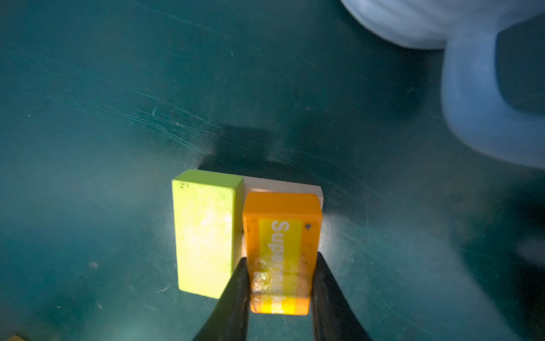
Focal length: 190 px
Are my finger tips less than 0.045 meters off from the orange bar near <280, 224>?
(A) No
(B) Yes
(B)
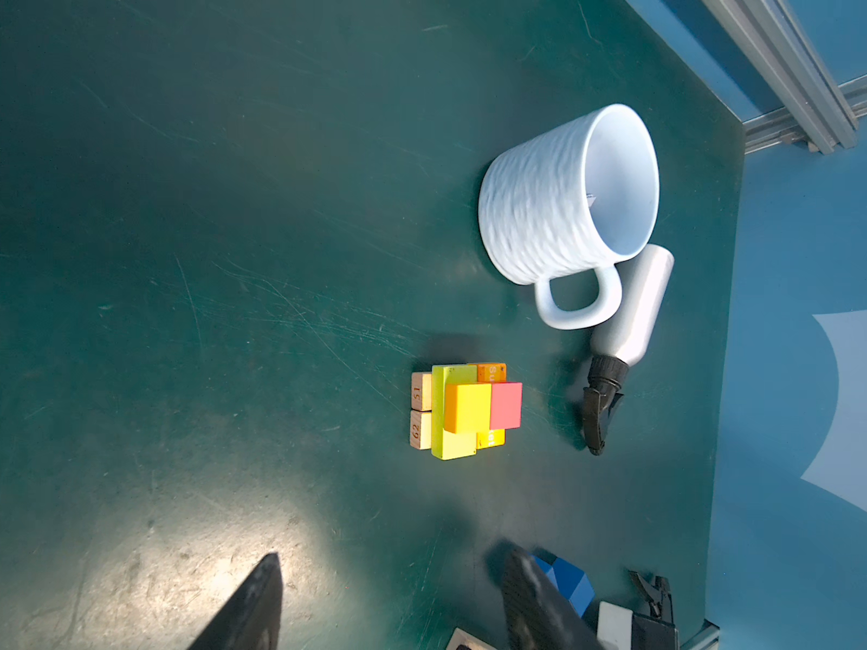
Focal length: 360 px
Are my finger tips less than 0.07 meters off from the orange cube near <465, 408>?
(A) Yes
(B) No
(B)
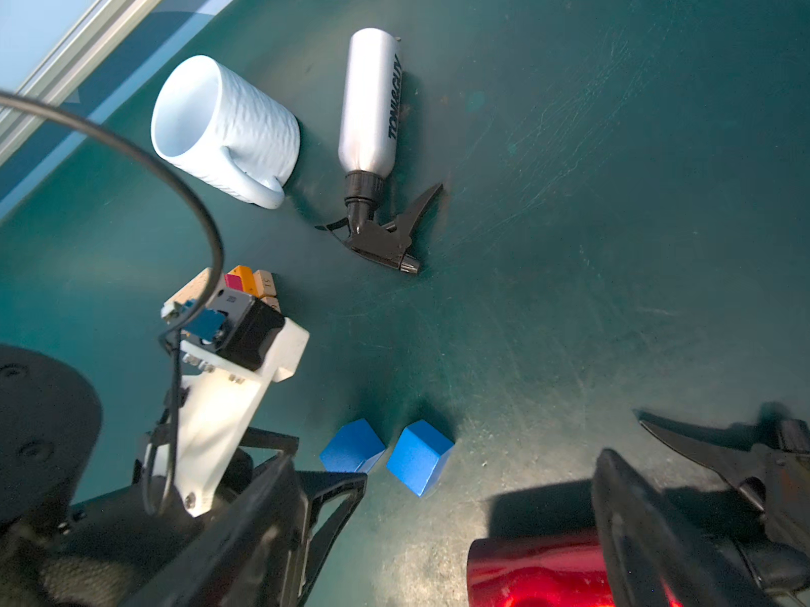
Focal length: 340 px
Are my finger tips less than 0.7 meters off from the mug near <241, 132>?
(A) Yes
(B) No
(A)
